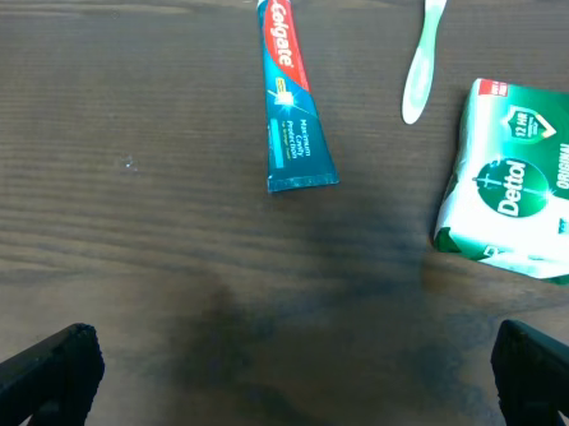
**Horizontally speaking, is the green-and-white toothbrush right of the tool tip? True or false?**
true

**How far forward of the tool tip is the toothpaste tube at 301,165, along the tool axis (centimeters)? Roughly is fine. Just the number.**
12

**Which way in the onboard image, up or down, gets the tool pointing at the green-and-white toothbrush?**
up

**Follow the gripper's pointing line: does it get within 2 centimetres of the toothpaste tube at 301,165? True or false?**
true

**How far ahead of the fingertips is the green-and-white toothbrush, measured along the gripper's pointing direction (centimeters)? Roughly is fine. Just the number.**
16

